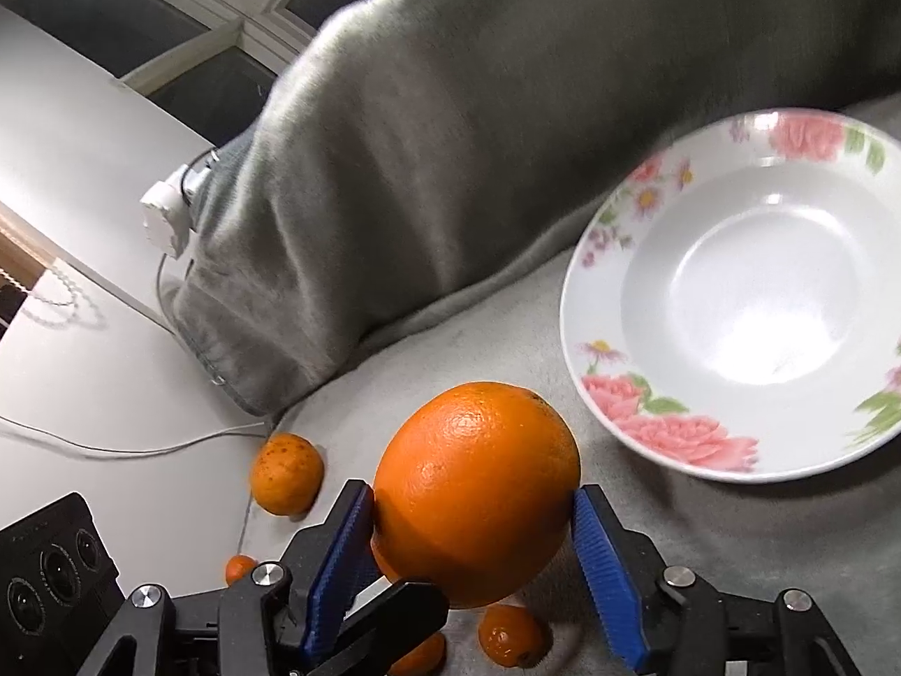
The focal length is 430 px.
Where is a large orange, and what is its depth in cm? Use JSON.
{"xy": [478, 478], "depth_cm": 10.6}
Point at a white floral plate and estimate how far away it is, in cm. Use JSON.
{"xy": [770, 295], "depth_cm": 14.0}
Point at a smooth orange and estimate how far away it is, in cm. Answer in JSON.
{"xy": [288, 469], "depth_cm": 33.0}
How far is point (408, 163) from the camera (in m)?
0.238
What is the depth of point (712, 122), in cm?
18.1
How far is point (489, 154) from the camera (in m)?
0.220
